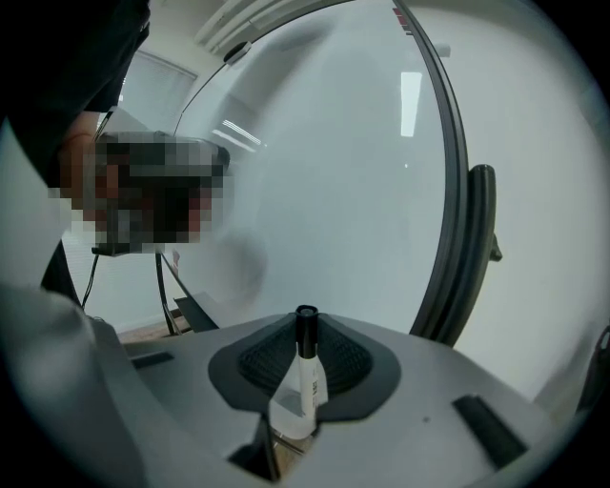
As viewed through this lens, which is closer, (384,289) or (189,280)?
(384,289)

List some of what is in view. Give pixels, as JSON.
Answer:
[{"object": "whiteboard marker", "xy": [306, 371]}]

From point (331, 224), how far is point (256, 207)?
107mm

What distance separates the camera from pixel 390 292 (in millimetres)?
110

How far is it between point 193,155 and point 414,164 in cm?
16.1

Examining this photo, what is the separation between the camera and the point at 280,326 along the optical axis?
0.279ft

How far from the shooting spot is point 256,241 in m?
0.186

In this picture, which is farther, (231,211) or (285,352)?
(231,211)

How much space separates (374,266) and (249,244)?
0.523ft

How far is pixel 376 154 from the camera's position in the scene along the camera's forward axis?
0.108 metres

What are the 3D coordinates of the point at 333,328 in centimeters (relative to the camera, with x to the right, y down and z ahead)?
(1.7, 5.2, 8.1)

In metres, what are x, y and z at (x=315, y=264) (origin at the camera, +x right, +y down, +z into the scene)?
(0.010, 0.021, 0.144)

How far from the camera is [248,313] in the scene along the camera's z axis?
203mm

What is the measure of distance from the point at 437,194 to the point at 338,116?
0.403 ft

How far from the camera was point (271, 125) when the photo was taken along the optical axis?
0.168 metres

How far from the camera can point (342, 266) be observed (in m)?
0.131

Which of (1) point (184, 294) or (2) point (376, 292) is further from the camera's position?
(1) point (184, 294)

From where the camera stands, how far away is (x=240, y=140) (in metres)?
0.203
